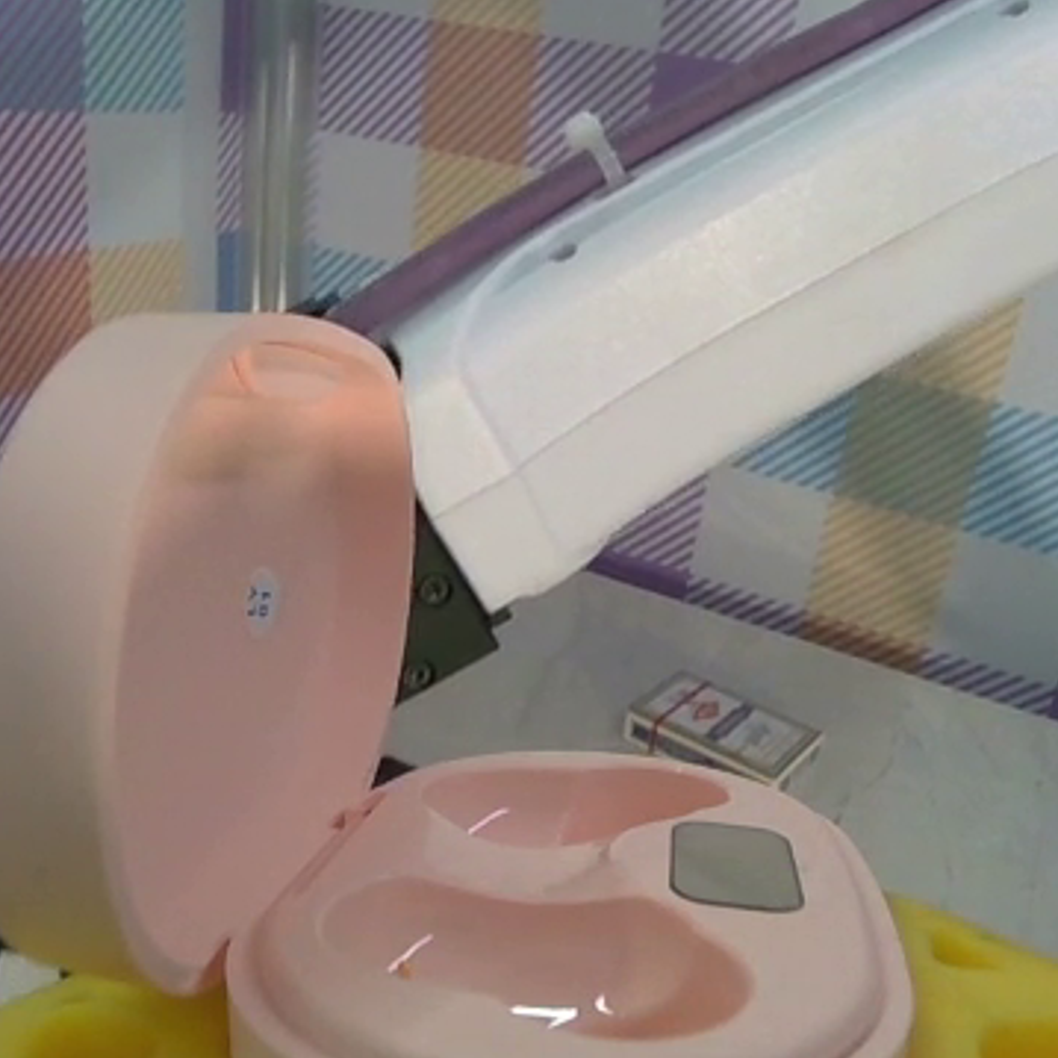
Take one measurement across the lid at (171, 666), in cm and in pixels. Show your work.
True size ≈ 3.6 cm
Opposite edges: (120, 976), (230, 316)
Size in pixels = √((230 − 120)² + (976 − 316)²) = 669 px
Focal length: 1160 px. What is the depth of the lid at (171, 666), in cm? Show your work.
Depth = focal length × true size ÷ size in pixels = 1160 × 3.6 ÷ 669 = 6.2 cm
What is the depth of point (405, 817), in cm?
8.4
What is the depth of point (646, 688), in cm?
66.9
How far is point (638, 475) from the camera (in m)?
0.21
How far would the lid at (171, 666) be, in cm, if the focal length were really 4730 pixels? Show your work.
Depth = focal length × true size ÷ size in pixels = 4730 × 3.6 ÷ 669 = 25.5 cm
